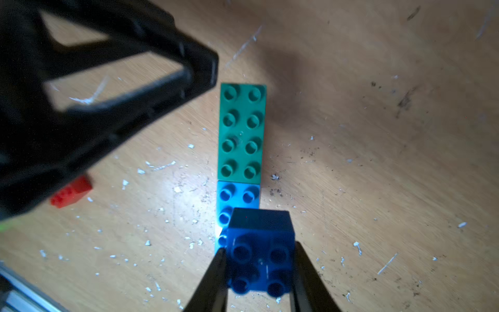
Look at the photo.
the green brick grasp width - 1.2 inches
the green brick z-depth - 4.7 inches
